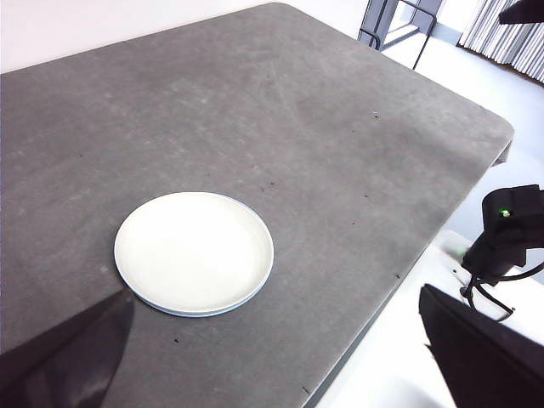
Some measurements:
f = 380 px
Query: Say the depth of the thin blue crescent @ (255, 292). [centimetres]
Result: The depth of the thin blue crescent @ (255, 292) is 50.6 centimeters.
Query: Say the depth of the white plate @ (193, 252). [centimetres]
Result: The depth of the white plate @ (193, 252) is 53.5 centimeters.
Query: Say the depth of point (431, 218). [centimetres]
Result: The depth of point (431, 218) is 66.6 centimeters.
Query: Say the depth of point (474, 251). [centimetres]
Result: The depth of point (474, 251) is 57.5 centimeters.
